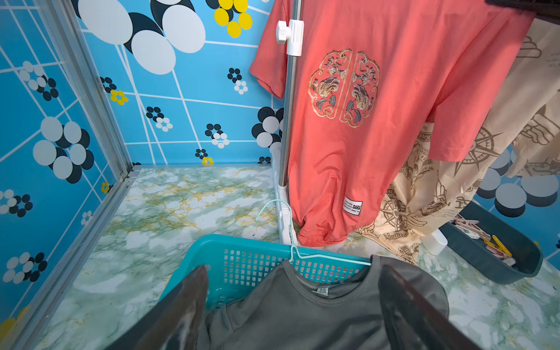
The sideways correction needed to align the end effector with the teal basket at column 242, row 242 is 3.2in left.
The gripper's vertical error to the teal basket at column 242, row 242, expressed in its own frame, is 7.0in down.
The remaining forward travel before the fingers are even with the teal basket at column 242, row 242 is 7.2in.
